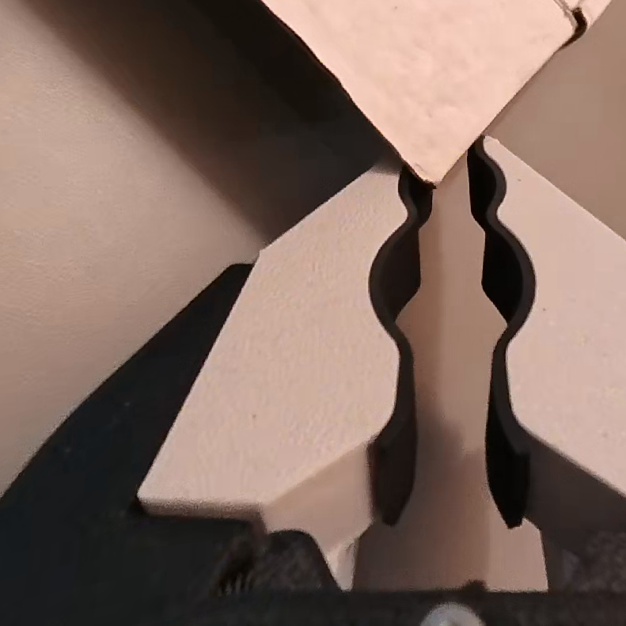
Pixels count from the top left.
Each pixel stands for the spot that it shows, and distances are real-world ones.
**Question:** Please estimate how far the spot at 240,240 lies from the spot at 399,76. A rough figure will do. Tell me briefly.
**Answer:** Looks like 5 cm.

**Question:** Which of the spot at 240,240 and the spot at 339,492 is at the greater distance from the camera? Answer in a sentence.
**Answer:** That would be the spot at 240,240.

**Question:** Measure the spot at 169,551 to the spot at 2,161, straight line. A rough figure will do. Tell me briefly.
**Answer:** Estimated: 8 cm.

